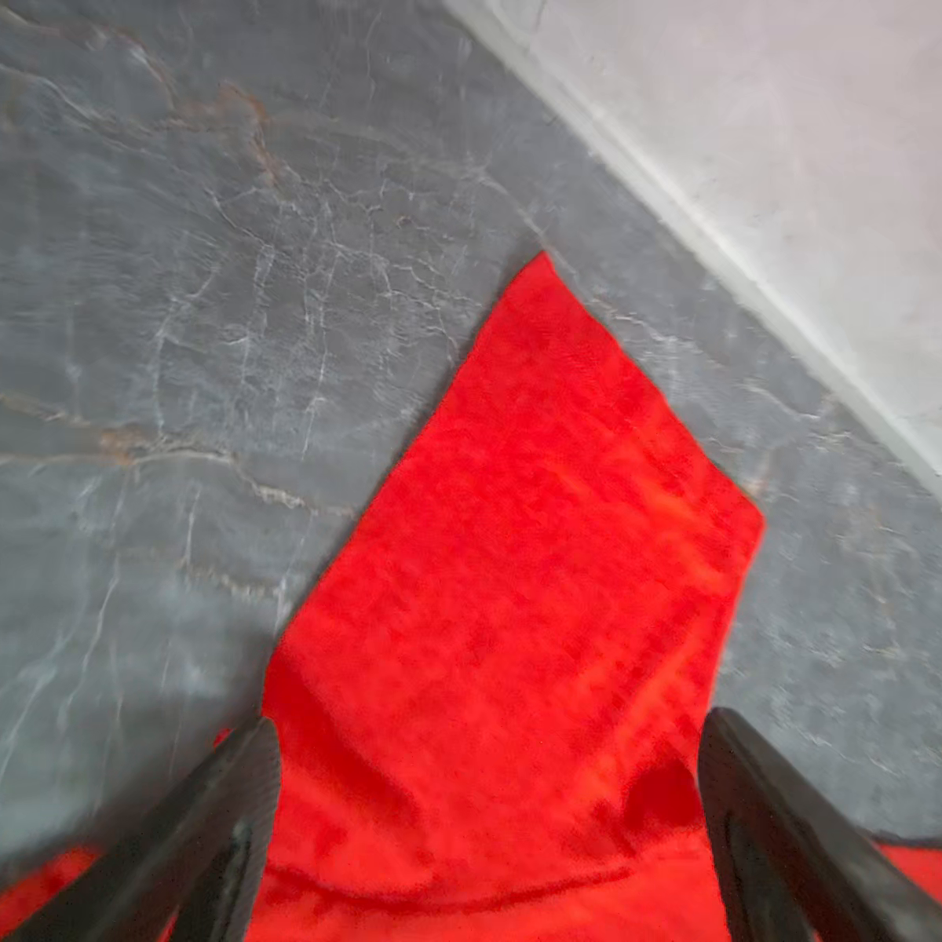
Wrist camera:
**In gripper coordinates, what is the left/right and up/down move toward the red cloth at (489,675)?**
right: 0.1 cm, down: 6.5 cm

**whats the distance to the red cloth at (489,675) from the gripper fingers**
9.9 cm

